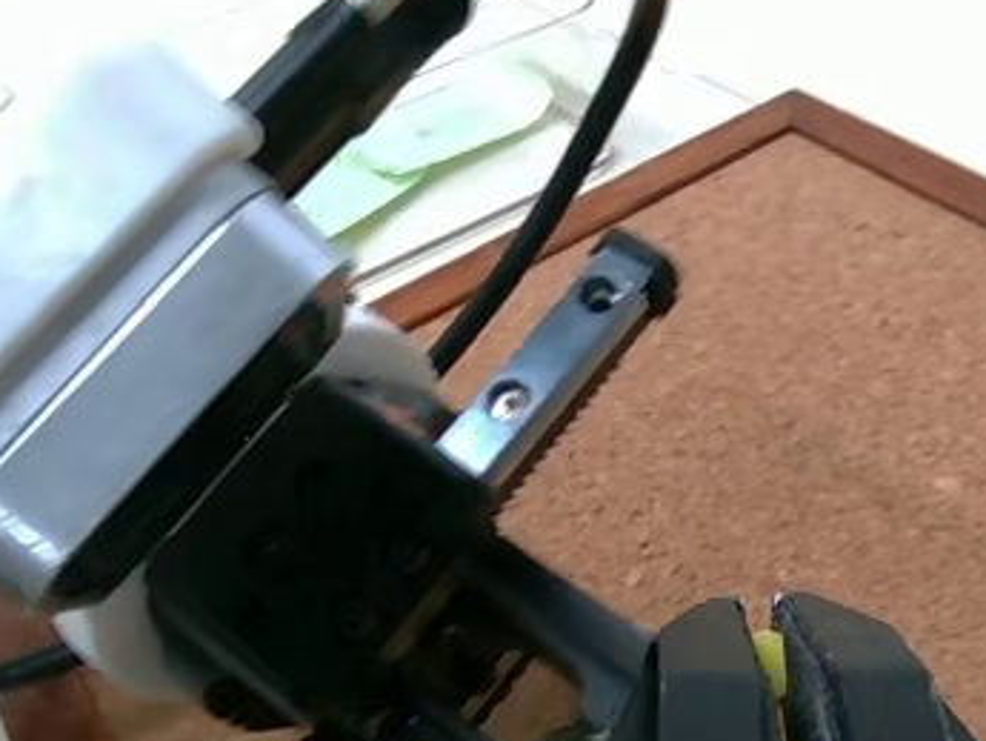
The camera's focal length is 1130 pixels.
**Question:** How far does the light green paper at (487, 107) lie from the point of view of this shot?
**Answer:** Roughly 0.384 m from the viewpoint.

